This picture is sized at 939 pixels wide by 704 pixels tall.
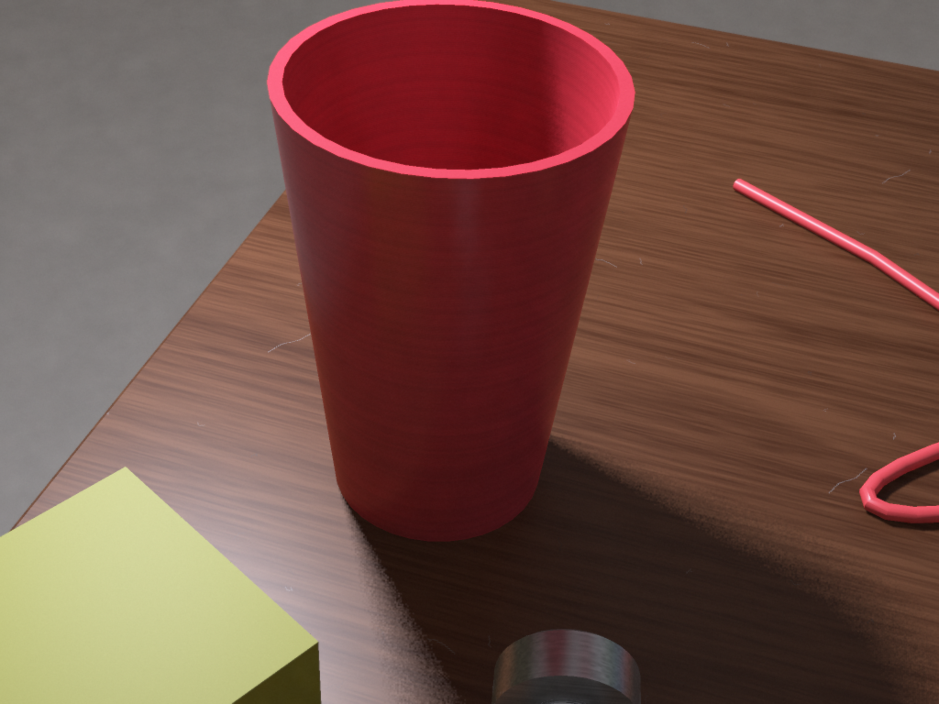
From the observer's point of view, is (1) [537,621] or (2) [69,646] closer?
(2) [69,646]

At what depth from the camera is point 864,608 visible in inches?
12.63

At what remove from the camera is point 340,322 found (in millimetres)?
290

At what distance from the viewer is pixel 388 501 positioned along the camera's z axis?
12.77 inches

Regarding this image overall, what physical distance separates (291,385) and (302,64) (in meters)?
0.109

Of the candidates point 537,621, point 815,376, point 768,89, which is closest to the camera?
point 537,621

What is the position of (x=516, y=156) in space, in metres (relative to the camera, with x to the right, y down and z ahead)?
(0.011, -0.046, 0.323)

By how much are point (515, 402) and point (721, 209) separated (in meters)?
0.174

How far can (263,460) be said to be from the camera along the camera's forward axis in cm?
35.0

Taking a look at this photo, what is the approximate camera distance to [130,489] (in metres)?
0.260

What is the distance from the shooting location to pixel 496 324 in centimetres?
28.1

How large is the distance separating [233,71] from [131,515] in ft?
5.788

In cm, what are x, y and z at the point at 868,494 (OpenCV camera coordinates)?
(10.1, 3.6, 34.4)

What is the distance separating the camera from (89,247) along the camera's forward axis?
1.605 meters

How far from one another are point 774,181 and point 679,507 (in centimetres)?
16.3

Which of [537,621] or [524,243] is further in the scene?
[537,621]

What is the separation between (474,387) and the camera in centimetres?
29.3
